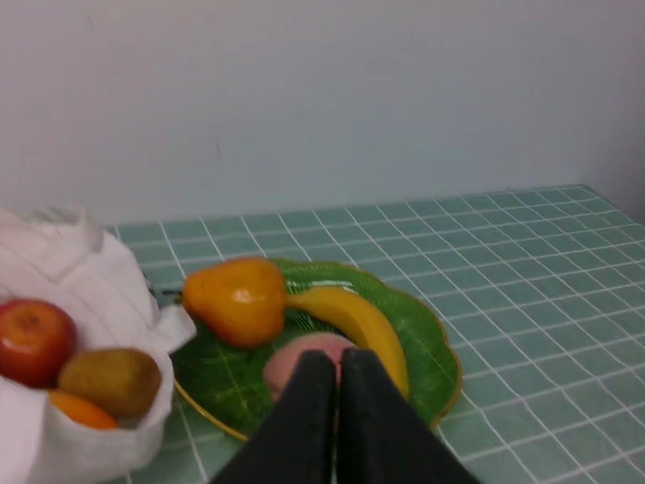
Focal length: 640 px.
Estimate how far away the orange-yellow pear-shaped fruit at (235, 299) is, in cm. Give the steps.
Actual span ≈ 7.3 cm
Endpoints: (223, 262), (252, 347)
Span in pixels = √((252 − 223)² + (347 − 262)²) = 90 px
Distance = focal length × actual span / span in pixels = 640 × 7.3 / 90 = 51.9 cm
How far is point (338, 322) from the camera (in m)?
0.576
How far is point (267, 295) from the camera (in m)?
0.518
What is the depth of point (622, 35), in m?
0.876
